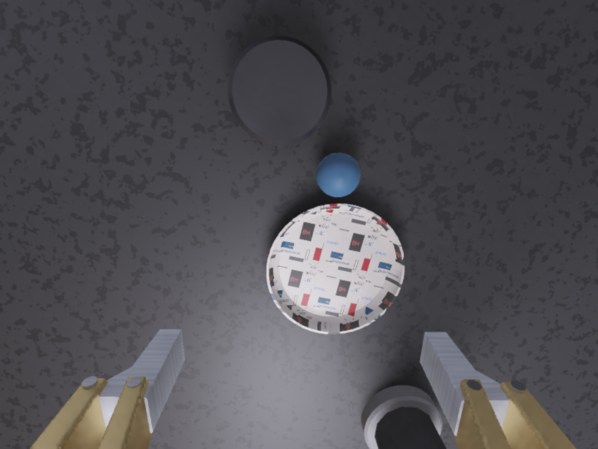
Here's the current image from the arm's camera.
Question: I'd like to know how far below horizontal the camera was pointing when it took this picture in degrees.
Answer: 75 deg

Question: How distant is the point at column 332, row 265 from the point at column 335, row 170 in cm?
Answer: 10 centimeters

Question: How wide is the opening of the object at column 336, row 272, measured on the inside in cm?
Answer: 13 centimeters

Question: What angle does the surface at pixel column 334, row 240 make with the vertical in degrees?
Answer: 90 deg

